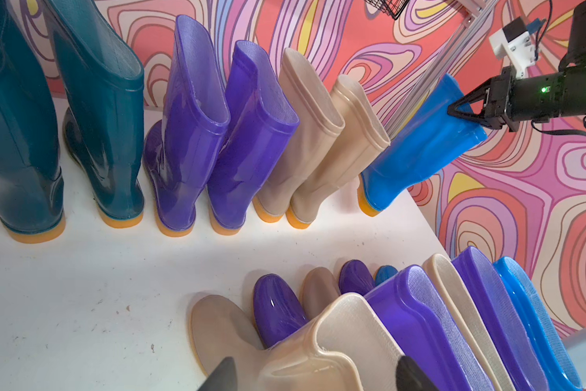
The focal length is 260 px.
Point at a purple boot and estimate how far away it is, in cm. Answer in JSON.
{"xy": [184, 140], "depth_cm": 29.5}
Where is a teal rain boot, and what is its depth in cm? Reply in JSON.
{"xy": [13, 177], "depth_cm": 27.3}
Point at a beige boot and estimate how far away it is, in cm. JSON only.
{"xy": [363, 140], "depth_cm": 42.4}
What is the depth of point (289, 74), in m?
0.40
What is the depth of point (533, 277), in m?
0.68
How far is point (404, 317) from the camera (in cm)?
26.2
